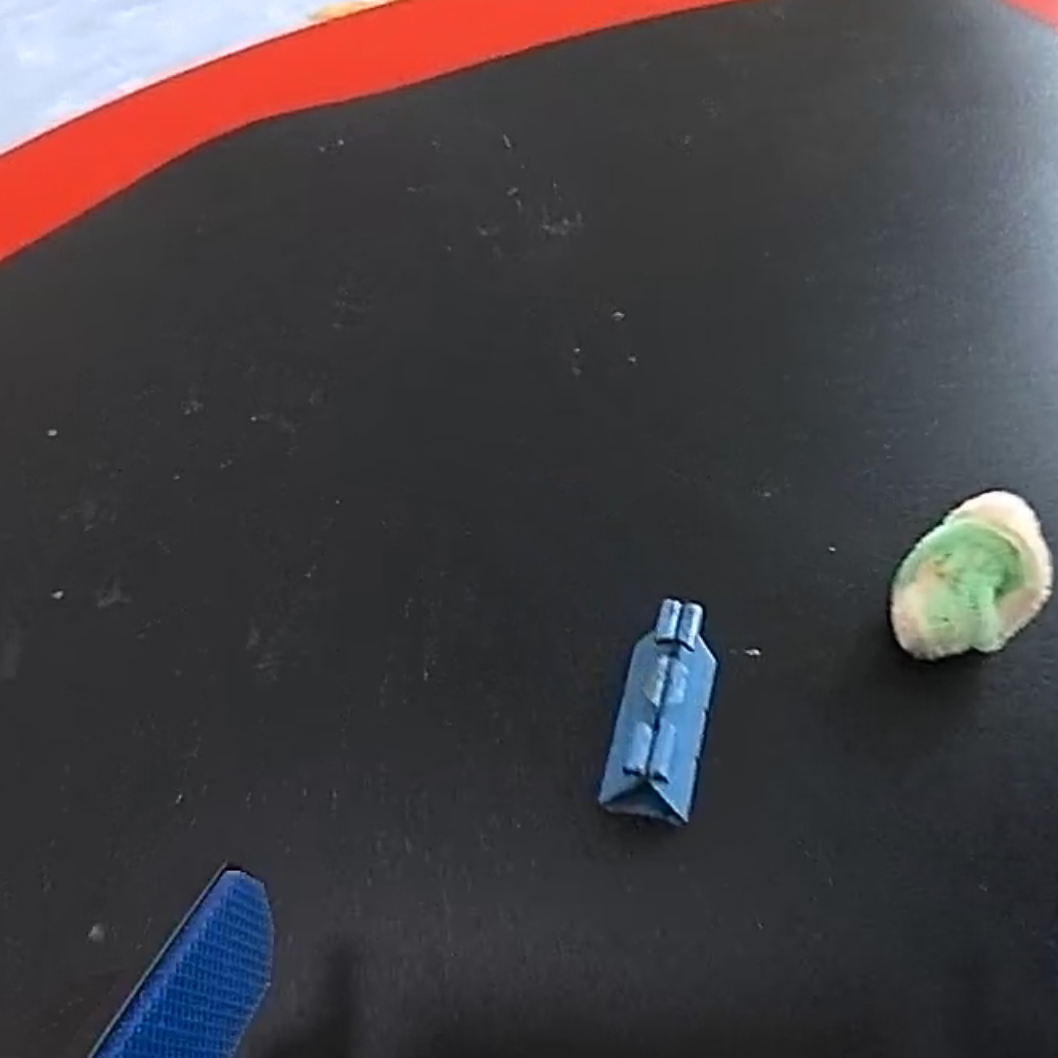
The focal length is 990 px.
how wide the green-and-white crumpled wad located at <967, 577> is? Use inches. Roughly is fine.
Approximately 1 inch
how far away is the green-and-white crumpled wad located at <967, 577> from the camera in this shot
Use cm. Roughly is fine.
Approximately 18 centimetres
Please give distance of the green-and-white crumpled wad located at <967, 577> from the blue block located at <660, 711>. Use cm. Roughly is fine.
Approximately 6 centimetres
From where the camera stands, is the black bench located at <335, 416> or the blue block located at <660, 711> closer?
The blue block
